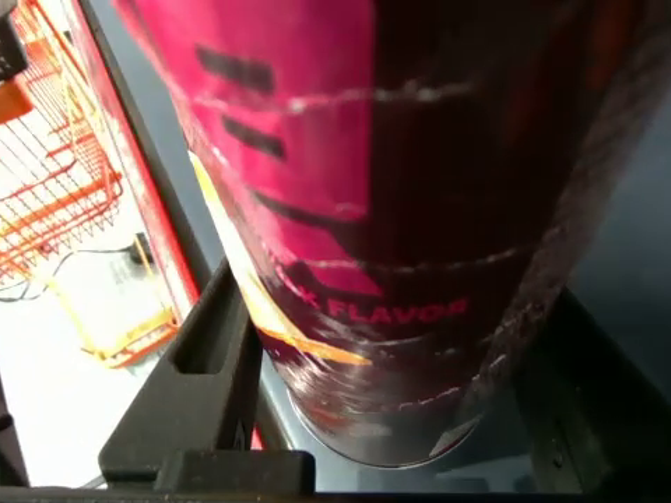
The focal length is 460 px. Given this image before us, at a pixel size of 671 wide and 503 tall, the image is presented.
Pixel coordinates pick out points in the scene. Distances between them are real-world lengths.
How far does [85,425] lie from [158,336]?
0.27 m

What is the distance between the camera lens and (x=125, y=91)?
0.35 m

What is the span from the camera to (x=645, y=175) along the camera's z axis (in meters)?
0.24

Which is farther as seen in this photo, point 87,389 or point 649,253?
point 87,389

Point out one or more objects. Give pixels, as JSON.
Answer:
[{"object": "orange wire cart", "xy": [44, 182]}]

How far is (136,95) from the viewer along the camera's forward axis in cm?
34.2

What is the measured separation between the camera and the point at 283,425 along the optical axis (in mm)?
192

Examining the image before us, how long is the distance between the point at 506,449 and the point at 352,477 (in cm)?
6.1

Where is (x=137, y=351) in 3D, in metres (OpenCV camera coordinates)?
(-0.537, 0.271, 1.266)

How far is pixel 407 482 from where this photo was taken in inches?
6.85

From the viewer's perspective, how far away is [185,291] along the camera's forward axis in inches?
9.37

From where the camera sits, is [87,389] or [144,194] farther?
[87,389]

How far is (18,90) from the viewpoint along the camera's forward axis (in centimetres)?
57.1

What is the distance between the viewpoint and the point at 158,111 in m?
0.33

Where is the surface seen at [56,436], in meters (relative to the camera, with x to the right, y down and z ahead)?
(-0.676, 0.450, 1.134)

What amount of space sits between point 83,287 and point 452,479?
1.34 m

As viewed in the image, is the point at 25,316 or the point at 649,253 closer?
the point at 649,253
